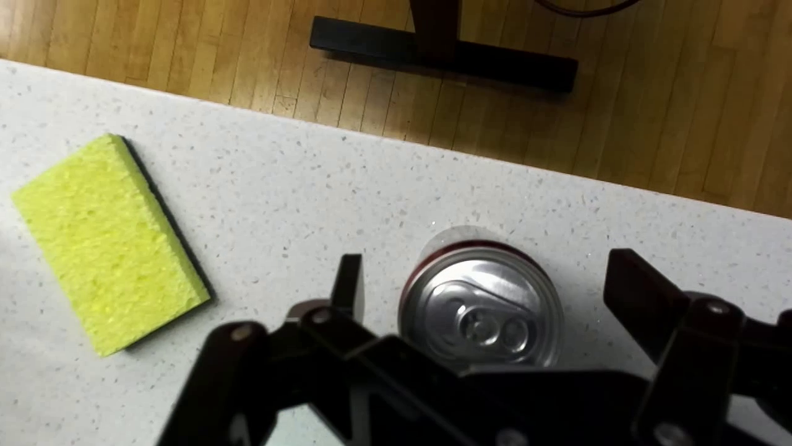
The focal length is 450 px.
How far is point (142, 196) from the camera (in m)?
0.25
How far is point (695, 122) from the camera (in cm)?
103.8
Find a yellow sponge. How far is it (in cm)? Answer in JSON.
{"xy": [89, 208], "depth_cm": 25.8}
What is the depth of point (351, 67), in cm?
111.9
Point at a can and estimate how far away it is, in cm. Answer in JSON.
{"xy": [479, 304], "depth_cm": 14.6}
